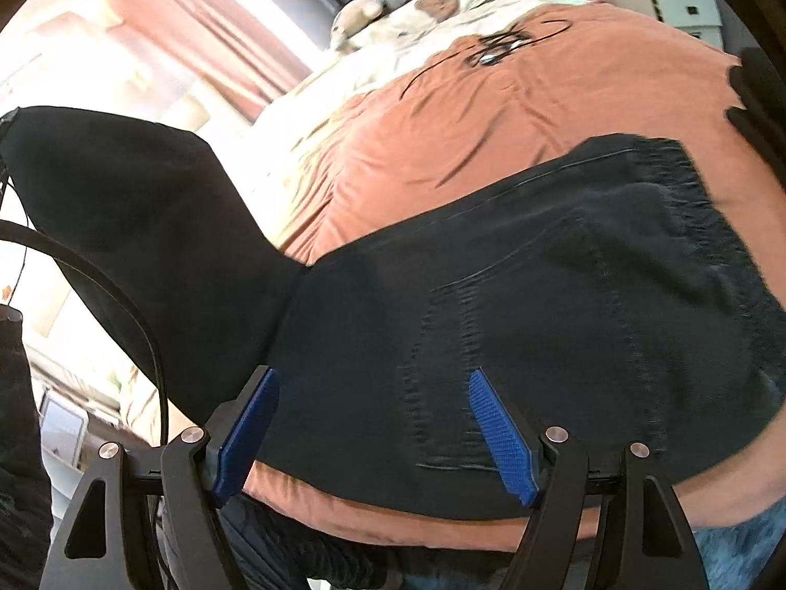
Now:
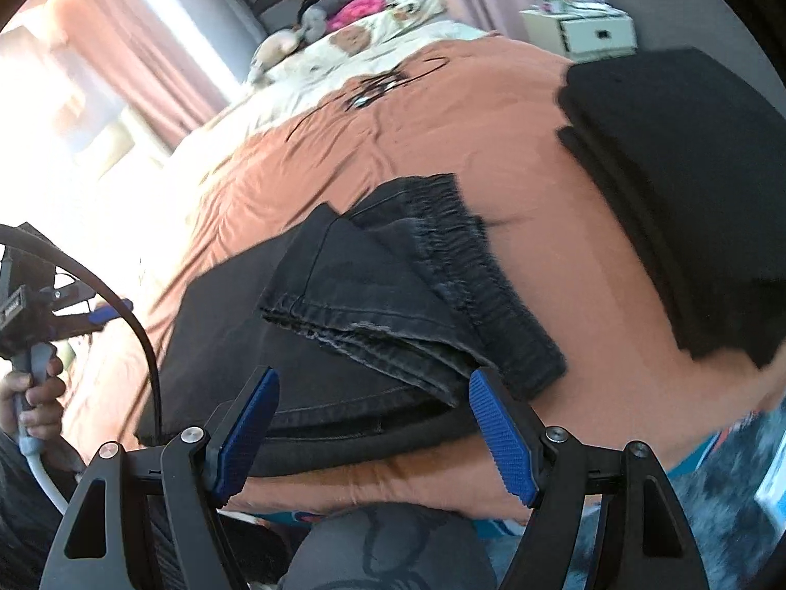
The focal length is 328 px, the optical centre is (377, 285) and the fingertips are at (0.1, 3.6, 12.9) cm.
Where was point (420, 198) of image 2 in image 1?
[653, 161]
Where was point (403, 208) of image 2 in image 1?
[633, 170]
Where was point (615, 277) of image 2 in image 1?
out of view
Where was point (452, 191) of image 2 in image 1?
[687, 160]
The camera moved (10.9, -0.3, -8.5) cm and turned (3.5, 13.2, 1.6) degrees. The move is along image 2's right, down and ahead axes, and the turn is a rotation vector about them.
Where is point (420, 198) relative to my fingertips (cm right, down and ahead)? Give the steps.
Match in image 1: (653, 161)
Lens distortion: too large to triangulate
Estimated depth ≈ 30.1 cm
Right of the camera ≈ 4.1 cm
Down from the camera ≈ -8.3 cm
From the fingertips = (right, down, depth) - fingertips = (4.1, -8.3, 30.1) - (0.1, 3.6, 12.9) = (4.0, -11.9, 17.2) cm
Would closing now pinch that exact spot? no
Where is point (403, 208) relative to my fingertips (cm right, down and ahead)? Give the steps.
Match in image 1: (633, 170)
Lens distortion: too large to triangulate
Estimated depth ≈ 30.5 cm
Right of the camera ≈ 2.5 cm
Down from the camera ≈ -7.3 cm
From the fingertips = (right, down, depth) - fingertips = (2.5, -7.3, 30.5) - (0.1, 3.6, 12.9) = (2.4, -10.9, 17.6) cm
Would closing now pinch that exact spot? no
